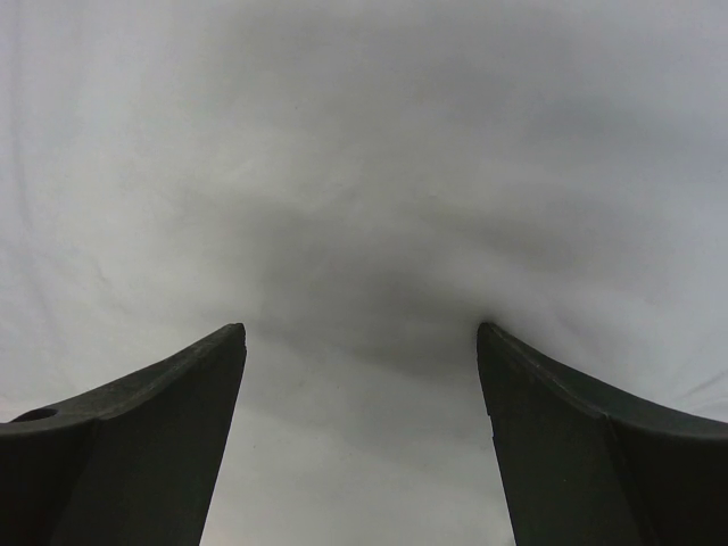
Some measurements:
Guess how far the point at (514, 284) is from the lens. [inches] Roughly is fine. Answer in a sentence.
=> The point at (514, 284) sits about 5 in away.
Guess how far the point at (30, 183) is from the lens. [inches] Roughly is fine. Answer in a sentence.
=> The point at (30, 183) sits about 7 in away.
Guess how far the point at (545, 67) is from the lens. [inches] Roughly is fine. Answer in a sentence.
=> The point at (545, 67) sits about 4 in away.
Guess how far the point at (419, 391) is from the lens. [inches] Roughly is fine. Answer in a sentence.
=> The point at (419, 391) sits about 6 in away.
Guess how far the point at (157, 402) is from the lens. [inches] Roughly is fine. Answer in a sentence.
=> The point at (157, 402) sits about 3 in away.
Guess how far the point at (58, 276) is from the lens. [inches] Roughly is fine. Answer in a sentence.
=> The point at (58, 276) sits about 7 in away.
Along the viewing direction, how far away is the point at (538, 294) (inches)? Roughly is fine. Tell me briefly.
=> About 5 in from the camera.
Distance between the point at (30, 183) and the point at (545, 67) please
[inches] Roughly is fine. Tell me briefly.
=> Roughly 7 in.
